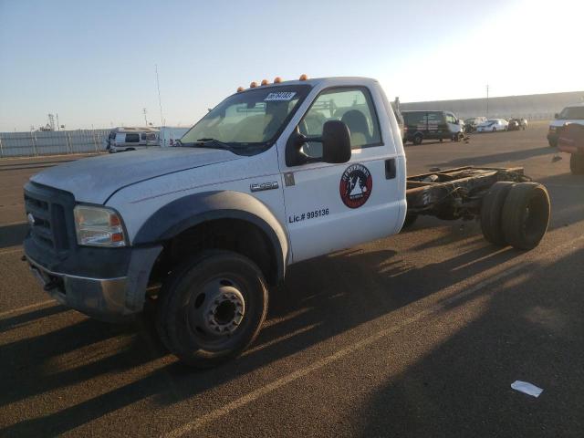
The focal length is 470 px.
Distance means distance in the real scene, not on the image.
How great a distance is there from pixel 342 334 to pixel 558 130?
20690 millimetres

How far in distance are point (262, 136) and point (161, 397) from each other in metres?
2.14

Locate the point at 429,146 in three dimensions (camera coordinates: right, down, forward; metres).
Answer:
(8.70, -4.60, 29.61)

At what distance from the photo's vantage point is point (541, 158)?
18.2 meters

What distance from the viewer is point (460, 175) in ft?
22.7

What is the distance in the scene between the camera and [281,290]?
194 inches

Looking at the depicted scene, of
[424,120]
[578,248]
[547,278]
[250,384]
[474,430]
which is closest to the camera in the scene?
[474,430]

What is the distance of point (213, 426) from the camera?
276cm

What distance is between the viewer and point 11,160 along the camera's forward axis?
111ft

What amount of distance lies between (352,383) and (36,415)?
202 cm

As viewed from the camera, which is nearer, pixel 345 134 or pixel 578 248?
pixel 345 134

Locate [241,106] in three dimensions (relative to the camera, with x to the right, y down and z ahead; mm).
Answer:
(-498, -1107, 4590)

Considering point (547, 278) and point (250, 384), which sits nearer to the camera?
point (250, 384)

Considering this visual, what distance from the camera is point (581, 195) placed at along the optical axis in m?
9.62

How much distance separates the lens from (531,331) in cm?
379

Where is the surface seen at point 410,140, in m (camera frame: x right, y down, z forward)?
(8.22, -5.49, 32.50)

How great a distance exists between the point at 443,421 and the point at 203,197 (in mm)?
2071

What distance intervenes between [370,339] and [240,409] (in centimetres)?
128

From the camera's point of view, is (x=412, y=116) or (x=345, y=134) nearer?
(x=345, y=134)

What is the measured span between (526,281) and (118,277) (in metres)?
4.06

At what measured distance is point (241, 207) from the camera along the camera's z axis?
337cm

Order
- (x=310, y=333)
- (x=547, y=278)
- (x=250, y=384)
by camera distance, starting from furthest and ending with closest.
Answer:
1. (x=547, y=278)
2. (x=310, y=333)
3. (x=250, y=384)

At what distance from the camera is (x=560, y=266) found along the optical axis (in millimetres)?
5316
